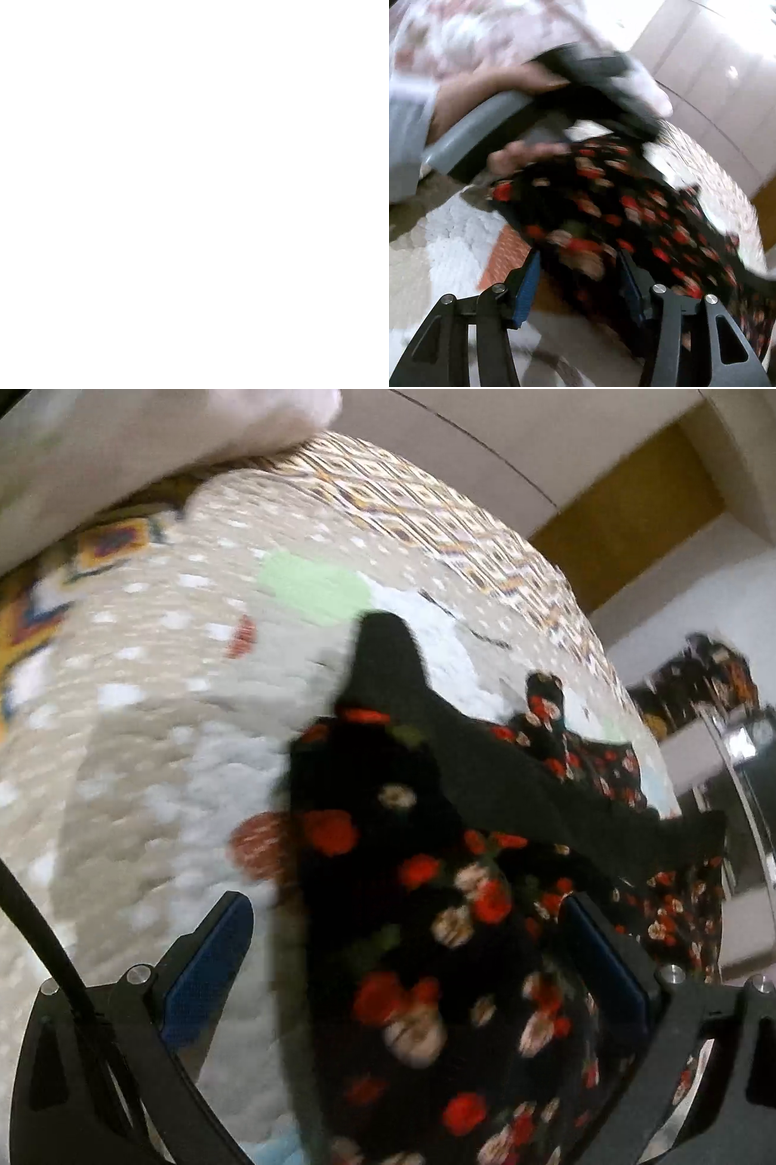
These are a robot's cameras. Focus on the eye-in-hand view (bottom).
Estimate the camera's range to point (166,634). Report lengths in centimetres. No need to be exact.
It's 14 cm away.
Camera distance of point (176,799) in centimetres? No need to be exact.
Estimated at 12 cm.
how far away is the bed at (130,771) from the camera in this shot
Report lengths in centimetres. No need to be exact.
Looks like 11 cm.
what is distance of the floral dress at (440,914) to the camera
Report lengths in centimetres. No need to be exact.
About 9 cm.
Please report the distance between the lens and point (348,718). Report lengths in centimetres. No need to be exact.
11 cm.
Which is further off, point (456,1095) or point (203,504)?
point (203,504)
